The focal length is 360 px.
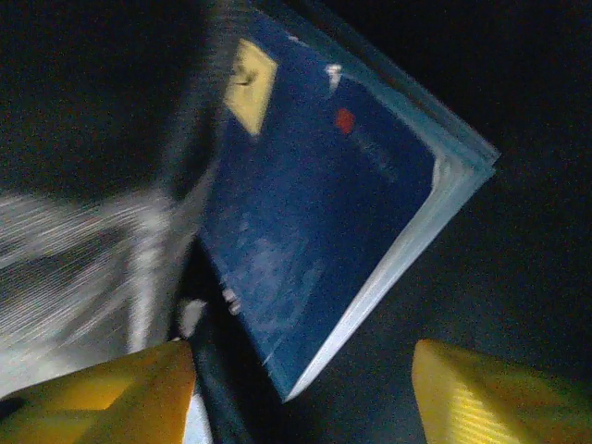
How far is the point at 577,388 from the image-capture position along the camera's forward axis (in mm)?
65

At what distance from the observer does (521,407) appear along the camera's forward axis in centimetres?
6.2

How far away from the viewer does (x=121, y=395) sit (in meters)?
0.065

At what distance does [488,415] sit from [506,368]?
1.8cm

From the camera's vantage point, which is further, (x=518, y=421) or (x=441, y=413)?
(x=441, y=413)

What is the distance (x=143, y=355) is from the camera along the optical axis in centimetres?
8.2

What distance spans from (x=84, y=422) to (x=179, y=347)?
29mm

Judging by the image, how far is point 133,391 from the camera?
0.216ft

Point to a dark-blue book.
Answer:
(314,212)

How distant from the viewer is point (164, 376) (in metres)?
0.075

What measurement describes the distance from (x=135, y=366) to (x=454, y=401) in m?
0.065

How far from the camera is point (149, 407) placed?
6.9cm

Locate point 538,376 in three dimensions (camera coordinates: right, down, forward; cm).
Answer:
(4.7, 2.9, 6.9)

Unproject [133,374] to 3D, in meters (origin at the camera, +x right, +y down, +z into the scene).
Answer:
(-0.033, 0.030, 0.072)

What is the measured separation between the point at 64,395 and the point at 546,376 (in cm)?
9.1

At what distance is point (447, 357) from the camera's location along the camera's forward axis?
7.8cm
